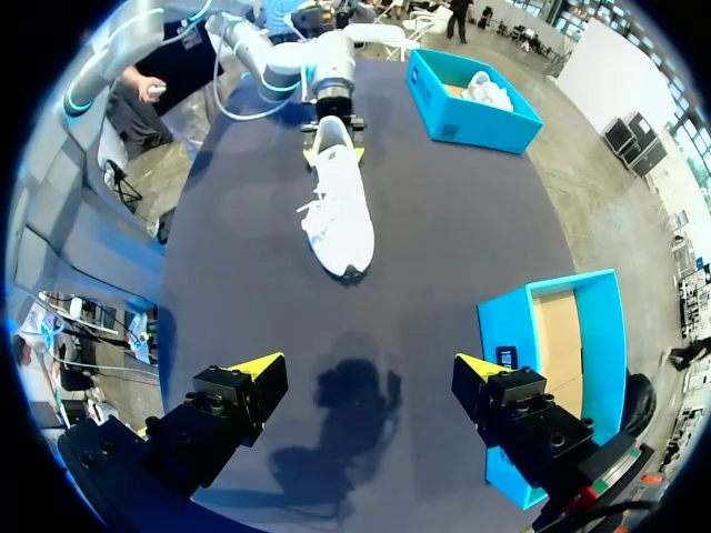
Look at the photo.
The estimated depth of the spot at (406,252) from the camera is 40.8 centimeters.
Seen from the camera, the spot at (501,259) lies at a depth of 41.7 centimeters.
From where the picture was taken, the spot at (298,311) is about 36.5 centimeters away.
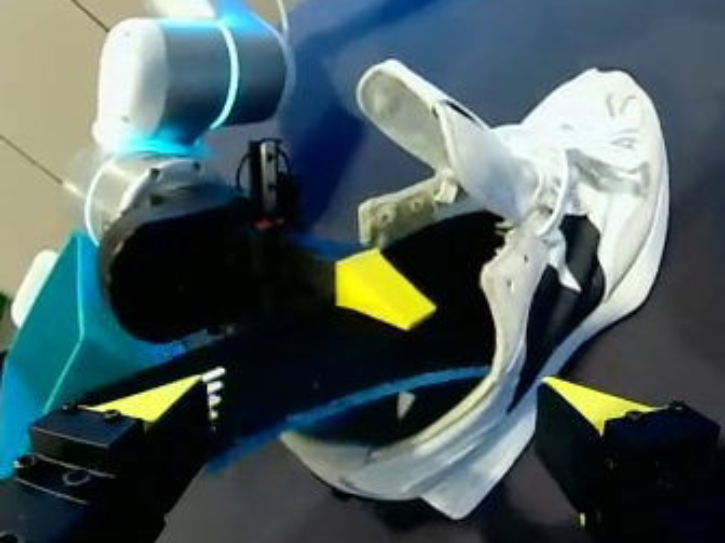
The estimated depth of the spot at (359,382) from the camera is 15.0 centimeters.
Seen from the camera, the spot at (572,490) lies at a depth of 8.0 centimeters.
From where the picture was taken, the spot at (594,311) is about 20.6 centimeters away.
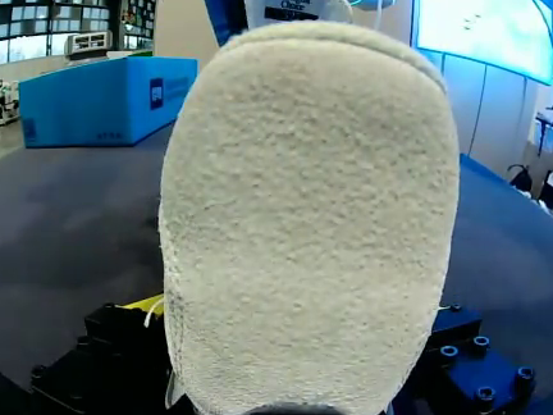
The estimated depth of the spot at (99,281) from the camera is 14.0 centimeters.
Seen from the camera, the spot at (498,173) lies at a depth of 202.2 centimeters.
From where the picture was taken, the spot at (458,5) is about 115.5 centimeters away.
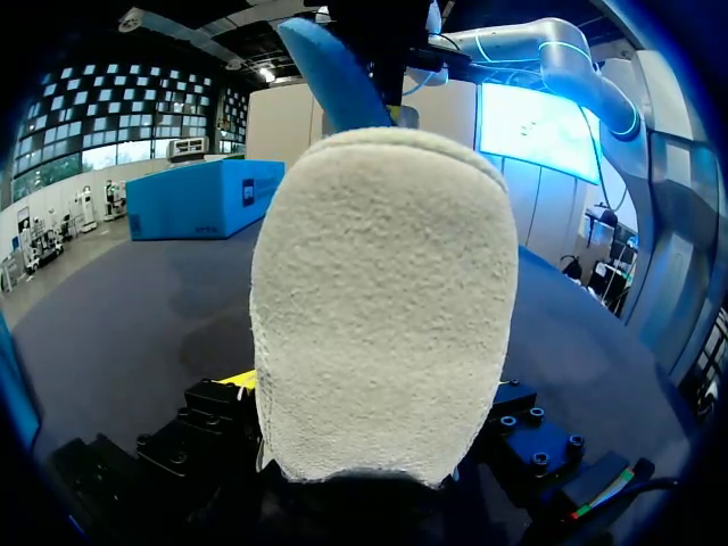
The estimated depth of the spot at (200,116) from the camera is 387.6 centimeters.
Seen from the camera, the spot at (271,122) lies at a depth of 208.6 centimeters.
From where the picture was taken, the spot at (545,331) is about 18.9 centimeters away.
